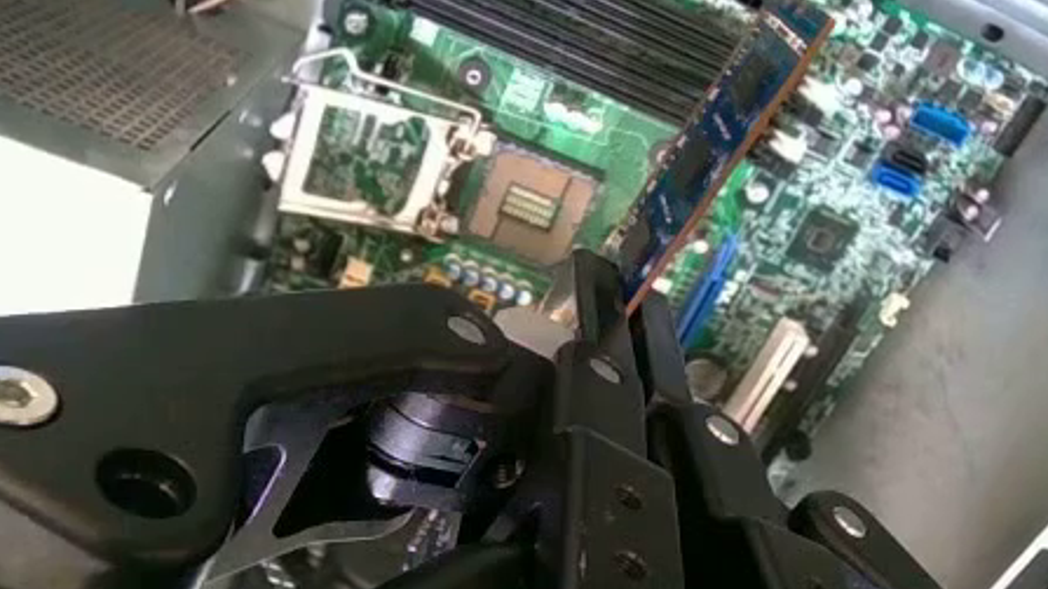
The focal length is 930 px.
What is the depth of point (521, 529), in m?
0.094
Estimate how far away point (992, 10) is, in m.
0.329
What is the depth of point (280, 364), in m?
0.088
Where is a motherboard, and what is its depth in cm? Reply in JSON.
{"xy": [538, 24], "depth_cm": 31.2}
